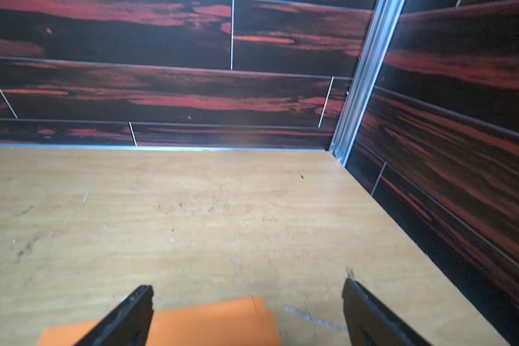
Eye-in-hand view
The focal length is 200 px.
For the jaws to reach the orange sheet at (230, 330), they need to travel 1.2 centimeters left, 10.4 centimeters down and 4.1 centimeters forward.
